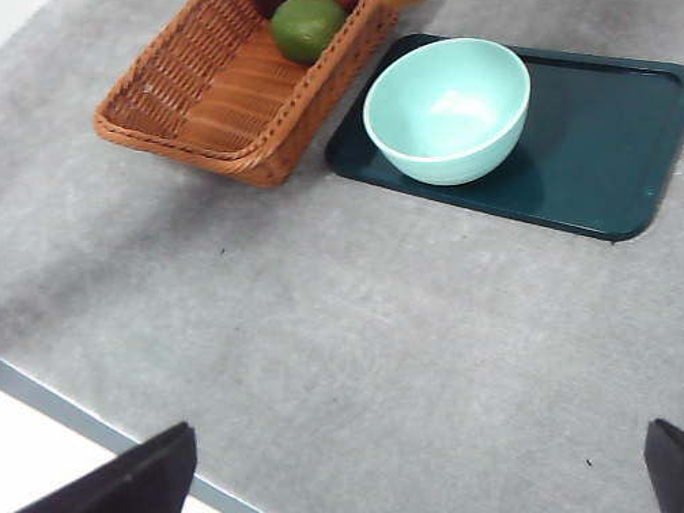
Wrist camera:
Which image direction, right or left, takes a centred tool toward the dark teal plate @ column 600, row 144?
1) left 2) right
2
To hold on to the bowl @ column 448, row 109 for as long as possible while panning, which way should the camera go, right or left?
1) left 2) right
2
